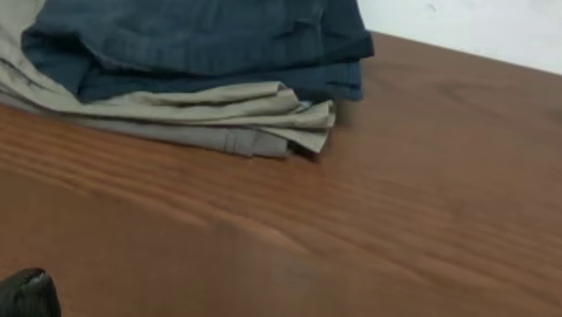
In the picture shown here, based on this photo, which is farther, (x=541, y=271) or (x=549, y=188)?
(x=549, y=188)

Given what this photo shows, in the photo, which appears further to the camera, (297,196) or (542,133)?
(542,133)

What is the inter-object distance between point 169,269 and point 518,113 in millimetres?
353

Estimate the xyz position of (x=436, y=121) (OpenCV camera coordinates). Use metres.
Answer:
(0.136, -0.032, 0.461)

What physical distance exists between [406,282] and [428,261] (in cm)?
2.6

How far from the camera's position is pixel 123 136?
0.391 metres

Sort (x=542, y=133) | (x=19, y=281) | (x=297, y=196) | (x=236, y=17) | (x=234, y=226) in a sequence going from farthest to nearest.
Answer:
(x=542, y=133) > (x=236, y=17) > (x=297, y=196) > (x=234, y=226) > (x=19, y=281)

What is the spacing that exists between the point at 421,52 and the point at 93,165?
36.2 centimetres

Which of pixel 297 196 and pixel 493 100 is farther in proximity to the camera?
pixel 493 100

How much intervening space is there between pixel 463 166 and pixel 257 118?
6.62 inches

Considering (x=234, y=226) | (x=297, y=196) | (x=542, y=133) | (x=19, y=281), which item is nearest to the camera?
(x=19, y=281)

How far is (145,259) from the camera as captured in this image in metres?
0.308

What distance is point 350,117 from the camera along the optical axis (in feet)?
1.480

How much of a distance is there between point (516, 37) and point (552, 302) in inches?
13.25

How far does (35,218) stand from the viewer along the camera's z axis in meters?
0.323

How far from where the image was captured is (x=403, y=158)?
413 mm

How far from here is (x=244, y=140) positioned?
0.381m

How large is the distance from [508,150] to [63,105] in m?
0.347

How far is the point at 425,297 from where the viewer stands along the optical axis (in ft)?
1.019

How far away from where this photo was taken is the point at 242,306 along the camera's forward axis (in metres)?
0.293

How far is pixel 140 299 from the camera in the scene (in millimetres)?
288

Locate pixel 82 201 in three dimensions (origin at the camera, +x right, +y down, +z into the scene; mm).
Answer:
(-120, 25, 338)

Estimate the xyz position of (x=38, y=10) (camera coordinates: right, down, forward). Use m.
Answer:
(-0.182, -0.111, 0.407)
